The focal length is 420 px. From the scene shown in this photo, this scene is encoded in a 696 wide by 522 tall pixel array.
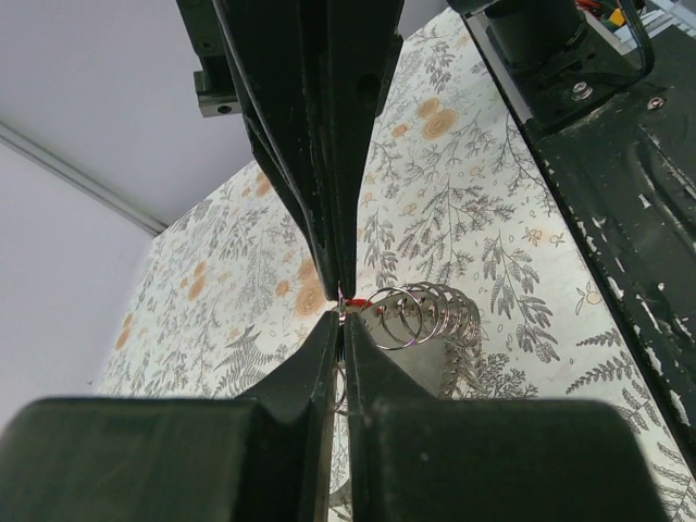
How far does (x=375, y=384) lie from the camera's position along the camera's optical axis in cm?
8.4

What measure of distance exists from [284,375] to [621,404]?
0.198 m

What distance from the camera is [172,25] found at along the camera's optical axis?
631mm

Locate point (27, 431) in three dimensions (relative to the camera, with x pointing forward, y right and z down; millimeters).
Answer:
(33, -25, 13)

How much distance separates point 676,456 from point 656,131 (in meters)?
0.196

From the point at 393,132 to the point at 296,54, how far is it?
388mm

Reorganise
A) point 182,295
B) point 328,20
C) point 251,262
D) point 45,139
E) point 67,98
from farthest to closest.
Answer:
1. point 45,139
2. point 67,98
3. point 182,295
4. point 251,262
5. point 328,20

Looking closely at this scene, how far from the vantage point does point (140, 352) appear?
0.623 meters

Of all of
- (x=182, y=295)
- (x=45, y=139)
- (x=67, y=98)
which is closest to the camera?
(x=182, y=295)

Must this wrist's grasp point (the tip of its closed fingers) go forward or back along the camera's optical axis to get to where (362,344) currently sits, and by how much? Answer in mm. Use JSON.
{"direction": "back", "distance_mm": 39}

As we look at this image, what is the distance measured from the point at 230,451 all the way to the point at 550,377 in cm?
24.5

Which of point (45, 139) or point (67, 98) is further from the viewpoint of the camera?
point (45, 139)

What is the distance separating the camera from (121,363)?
65.3 centimetres

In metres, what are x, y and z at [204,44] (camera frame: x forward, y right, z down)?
(0.132, -0.046, -0.070)

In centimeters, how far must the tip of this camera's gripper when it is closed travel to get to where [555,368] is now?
15.6

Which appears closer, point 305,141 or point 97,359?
point 305,141

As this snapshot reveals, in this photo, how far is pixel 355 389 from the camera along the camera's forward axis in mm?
82

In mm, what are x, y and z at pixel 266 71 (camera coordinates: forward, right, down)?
(115, -23, -54)

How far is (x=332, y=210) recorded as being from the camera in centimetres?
14.5

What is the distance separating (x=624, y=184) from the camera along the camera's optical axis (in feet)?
0.879

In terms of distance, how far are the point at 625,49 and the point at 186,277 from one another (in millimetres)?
607

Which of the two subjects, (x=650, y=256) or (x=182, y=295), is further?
(x=182, y=295)

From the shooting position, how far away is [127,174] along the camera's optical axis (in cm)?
83.2

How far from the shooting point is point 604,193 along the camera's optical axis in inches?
10.79

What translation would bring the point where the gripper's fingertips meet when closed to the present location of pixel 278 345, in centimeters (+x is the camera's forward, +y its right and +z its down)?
(26.9, -6.7, 5.9)

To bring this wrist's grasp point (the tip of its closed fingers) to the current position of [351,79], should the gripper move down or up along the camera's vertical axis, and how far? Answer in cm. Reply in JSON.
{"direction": "up", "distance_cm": 7.3}

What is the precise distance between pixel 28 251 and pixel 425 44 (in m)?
0.708
